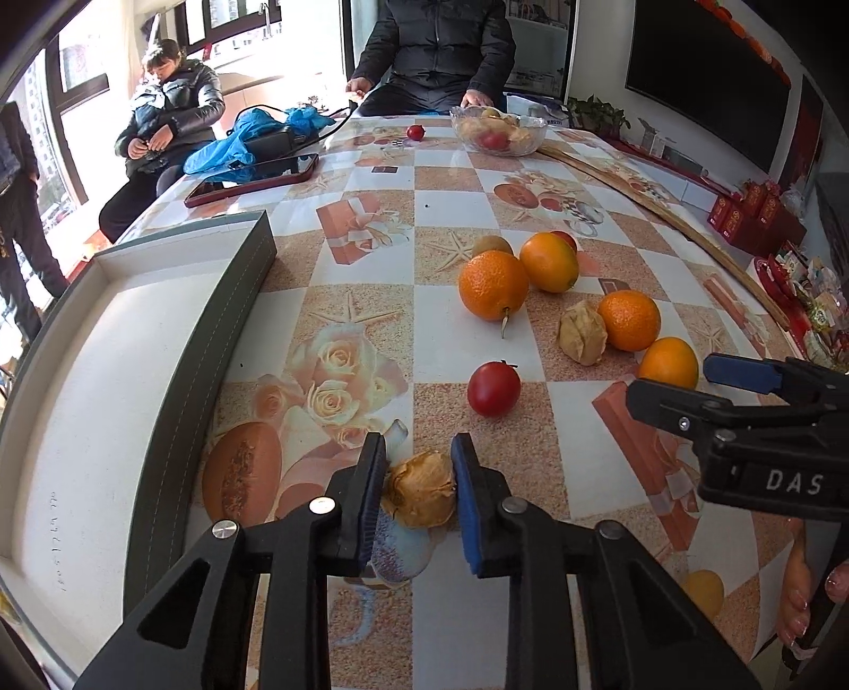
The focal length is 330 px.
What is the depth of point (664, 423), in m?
0.097
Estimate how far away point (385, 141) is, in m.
0.358
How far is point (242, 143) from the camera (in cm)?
30.9
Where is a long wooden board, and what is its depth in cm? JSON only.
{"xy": [546, 149], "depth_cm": 34.7}
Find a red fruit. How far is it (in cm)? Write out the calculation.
Location: (493, 389)
Edges: (494, 361), (494, 416)
Size in the image = 416 − 361 = 55 px
Actual size ≈ 2.2 cm
Depth = focal length × actual size ÷ size in the image = 330 × 2.2 ÷ 55 = 13.2 cm
